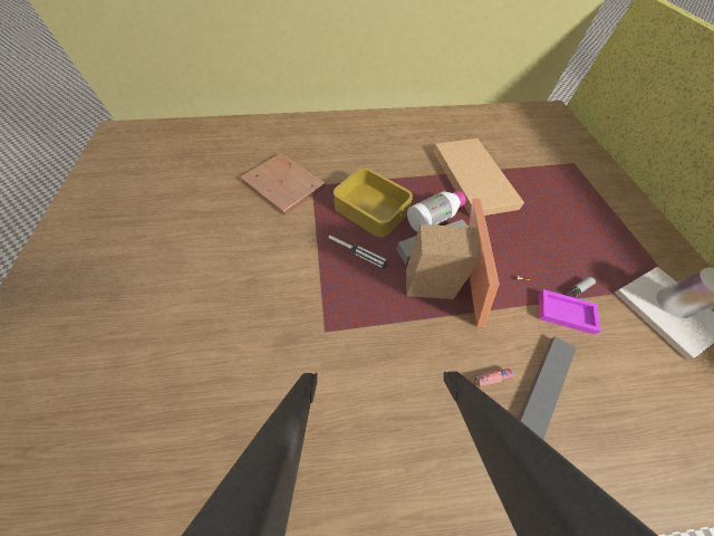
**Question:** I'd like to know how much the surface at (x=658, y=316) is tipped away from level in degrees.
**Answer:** 1°

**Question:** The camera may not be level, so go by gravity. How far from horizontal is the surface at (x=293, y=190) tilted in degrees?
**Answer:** 0°

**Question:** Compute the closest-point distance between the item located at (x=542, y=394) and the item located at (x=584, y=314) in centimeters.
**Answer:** 2.6 centimetres

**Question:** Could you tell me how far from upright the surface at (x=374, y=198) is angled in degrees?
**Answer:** 90°

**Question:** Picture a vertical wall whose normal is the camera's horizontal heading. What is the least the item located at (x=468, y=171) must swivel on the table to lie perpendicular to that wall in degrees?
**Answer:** 14°

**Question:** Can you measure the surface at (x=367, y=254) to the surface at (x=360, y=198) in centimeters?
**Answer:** 14.1 centimetres

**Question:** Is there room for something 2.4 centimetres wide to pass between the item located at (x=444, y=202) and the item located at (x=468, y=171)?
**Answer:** no

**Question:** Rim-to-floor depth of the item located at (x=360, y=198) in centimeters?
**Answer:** 3.4 centimetres

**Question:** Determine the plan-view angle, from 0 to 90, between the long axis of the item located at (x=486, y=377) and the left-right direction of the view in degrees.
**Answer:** 12°

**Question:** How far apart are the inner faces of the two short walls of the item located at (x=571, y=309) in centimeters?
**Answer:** 6.7 centimetres

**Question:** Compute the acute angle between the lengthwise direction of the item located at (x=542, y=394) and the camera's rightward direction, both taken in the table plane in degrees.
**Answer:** 52°

